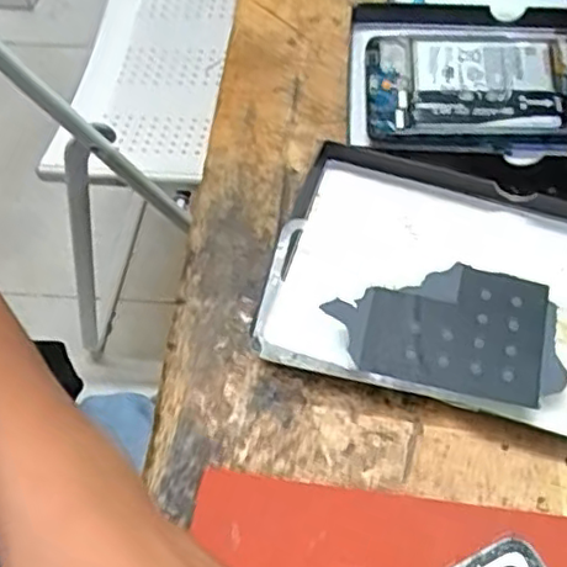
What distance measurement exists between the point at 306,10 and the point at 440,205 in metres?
0.19

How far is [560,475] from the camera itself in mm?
315

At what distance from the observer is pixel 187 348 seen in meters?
0.36

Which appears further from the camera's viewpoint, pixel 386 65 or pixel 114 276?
pixel 114 276

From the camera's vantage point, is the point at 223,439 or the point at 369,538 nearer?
the point at 369,538

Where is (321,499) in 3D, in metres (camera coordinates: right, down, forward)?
(0.016, 0.093, 0.310)

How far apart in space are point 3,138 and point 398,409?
136.5 cm

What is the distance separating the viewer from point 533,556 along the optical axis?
0.927 feet

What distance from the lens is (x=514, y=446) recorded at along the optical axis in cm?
32.4

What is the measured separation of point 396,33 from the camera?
419 mm

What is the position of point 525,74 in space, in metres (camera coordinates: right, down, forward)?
(0.130, -0.112, 0.396)

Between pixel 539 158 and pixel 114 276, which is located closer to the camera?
pixel 539 158

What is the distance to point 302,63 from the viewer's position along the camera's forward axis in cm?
46.4

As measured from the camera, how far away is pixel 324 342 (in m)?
0.33

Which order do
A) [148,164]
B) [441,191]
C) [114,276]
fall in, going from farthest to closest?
1. [114,276]
2. [148,164]
3. [441,191]

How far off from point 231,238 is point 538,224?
157mm

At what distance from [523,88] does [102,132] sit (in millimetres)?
448

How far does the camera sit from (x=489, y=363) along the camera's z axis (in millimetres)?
328

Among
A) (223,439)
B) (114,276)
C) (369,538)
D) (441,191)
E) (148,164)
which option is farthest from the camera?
(114,276)

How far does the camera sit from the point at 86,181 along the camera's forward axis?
2.635 feet

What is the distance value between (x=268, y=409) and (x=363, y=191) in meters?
0.12

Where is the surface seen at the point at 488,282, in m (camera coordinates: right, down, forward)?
(0.098, 0.000, 0.348)

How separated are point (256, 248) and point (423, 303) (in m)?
0.10
